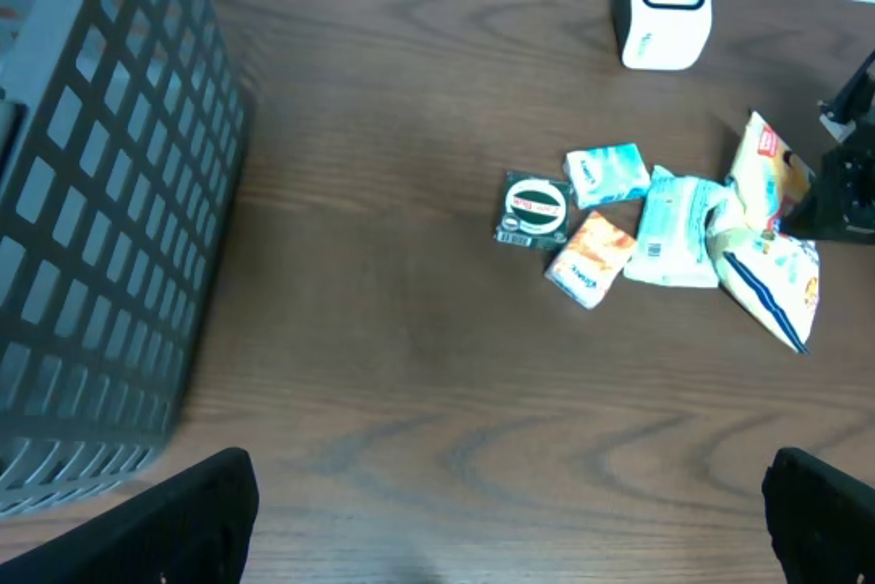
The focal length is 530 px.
side offset the teal packet at column 608, row 176: Right: 9.5 cm.
side offset the green packet at column 532, row 224: Right: 2.3 cm.
the teal packet at column 608, row 176 depth value: 49.5 cm.
the green packet at column 532, row 224 distance along gripper axis: 38.2 cm.
